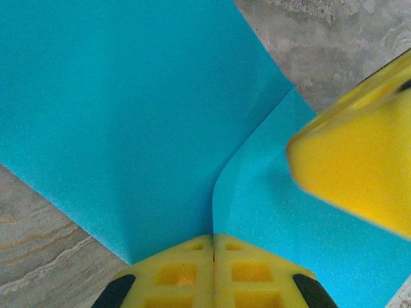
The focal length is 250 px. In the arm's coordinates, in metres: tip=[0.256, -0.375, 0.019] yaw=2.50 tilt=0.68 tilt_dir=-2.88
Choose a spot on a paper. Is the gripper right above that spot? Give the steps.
Paper: pixel (129, 116)
Spot straight below the gripper: (209, 247)
Offset right in the image ~ -0.030 m
Offset up in the image ~ 0.047 m
Image right, in the arm's axes = (cos(yaw), sin(yaw)) = (cos(2.50), sin(2.50)) = (-0.801, 0.598)
Image up, in the arm's axes = (-sin(yaw), cos(yaw)) = (-0.598, -0.801)
Move = offset right * image right + offset up * image up = -0.030 * (-0.801, 0.598) + 0.047 * (-0.598, -0.801) = (-0.004, -0.056) m
New position = tip + move = (0.256, -0.375) + (-0.004, -0.056) = (0.252, -0.431) m
Distance to move = sqrt((-0.004)**2 + (-0.056)**2) = 0.056 m
Lined up (within 0.02 m)? 0.056 >= 0.02, so no
